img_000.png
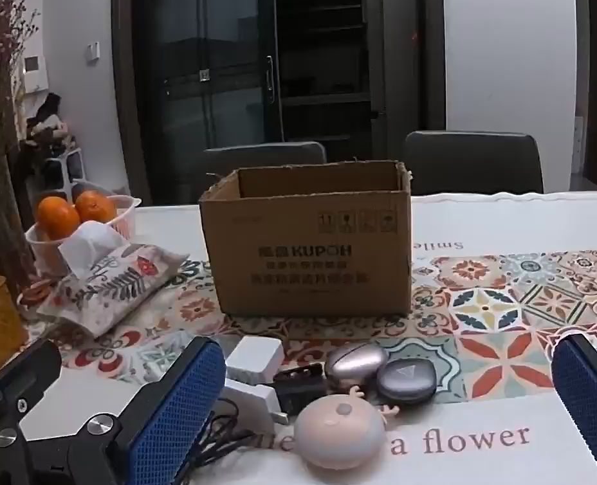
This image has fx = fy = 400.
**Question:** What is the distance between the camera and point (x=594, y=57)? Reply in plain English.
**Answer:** It's about 2.60 m away.

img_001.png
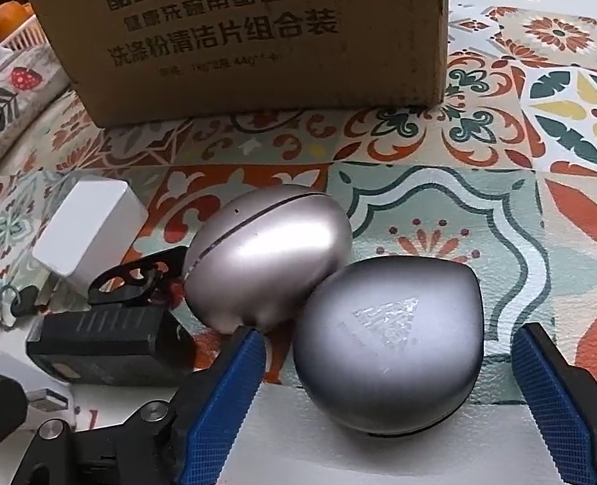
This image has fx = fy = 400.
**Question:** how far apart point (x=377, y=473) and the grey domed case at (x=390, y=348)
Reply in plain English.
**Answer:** My estimate is 0.04 m.

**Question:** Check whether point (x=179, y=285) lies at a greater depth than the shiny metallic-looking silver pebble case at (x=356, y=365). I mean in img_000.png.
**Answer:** Yes.

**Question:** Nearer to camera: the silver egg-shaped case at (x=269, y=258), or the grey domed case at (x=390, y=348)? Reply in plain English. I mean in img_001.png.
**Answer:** The grey domed case is closer to the camera.

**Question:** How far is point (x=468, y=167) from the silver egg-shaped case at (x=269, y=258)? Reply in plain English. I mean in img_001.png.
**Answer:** 0.10 m

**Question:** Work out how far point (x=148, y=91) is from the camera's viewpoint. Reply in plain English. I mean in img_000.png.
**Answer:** Point (x=148, y=91) sits about 1.82 m away.

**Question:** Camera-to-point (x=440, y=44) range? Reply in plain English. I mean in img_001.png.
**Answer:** Roughly 0.15 m from the viewpoint.

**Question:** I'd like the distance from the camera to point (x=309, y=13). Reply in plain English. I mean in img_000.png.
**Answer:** 3.20 m.

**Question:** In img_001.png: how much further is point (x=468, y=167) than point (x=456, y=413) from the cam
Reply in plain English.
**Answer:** Depth difference is 0.05 m.

